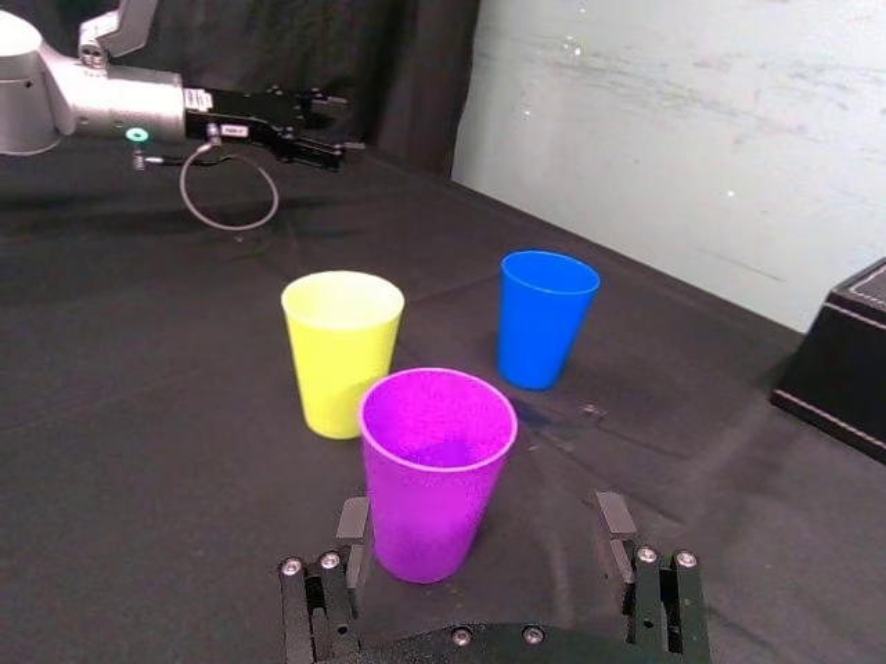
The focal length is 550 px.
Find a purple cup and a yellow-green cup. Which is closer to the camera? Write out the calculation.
Purple cup: at (438, 428), depth ≈ 25.8 cm
Yellow-green cup: at (342, 314), depth ≈ 32.1 cm
Comparison: 25.8 < 32.1
Answer: purple cup
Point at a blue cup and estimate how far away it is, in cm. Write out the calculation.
Position in the image: (564, 280)
Endpoints: (546, 387), (551, 253)
Size in the image = sqrt((551 - 546)^2 + (387 - 253)^2) = 134 px
Physical size ≈ 9.4 cm
Distance from the camera = focal length * physical size / size in the image = 550 * 9.4 / 134 = 38.6 cm
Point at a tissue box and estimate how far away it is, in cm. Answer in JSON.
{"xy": [832, 386], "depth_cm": 36.5}
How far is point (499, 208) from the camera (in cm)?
71.1
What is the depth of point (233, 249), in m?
0.512
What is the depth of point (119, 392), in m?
0.327
